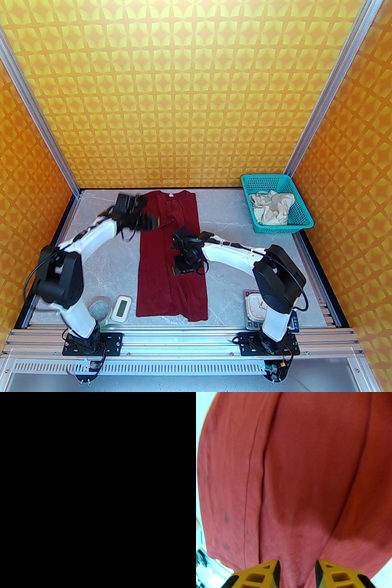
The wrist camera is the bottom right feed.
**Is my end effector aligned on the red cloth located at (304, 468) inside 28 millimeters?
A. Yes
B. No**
B.

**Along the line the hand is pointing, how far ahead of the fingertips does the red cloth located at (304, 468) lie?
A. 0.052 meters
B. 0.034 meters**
A.

